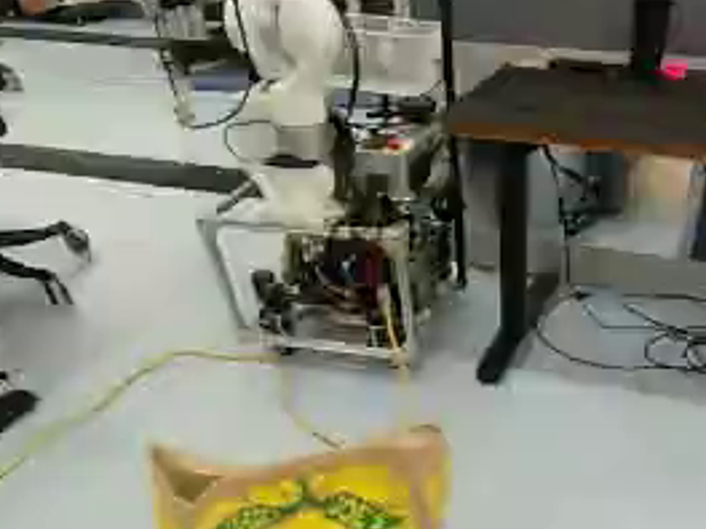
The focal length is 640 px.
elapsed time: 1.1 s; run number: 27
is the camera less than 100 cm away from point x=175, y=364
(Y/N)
N
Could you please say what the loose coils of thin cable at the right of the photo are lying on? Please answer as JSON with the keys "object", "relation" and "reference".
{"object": "coils of thin cable", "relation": "on", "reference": "floor"}
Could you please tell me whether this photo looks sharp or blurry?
Rather blurry
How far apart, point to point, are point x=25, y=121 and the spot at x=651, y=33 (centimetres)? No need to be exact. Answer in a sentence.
It's about 357 cm.
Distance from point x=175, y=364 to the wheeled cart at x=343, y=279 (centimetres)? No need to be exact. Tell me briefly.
Around 53 cm.
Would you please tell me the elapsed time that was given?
1.1 s
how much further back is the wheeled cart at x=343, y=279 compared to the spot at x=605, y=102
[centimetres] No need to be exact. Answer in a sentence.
My estimate is 31 cm.
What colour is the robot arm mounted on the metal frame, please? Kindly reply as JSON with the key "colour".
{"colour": "white"}
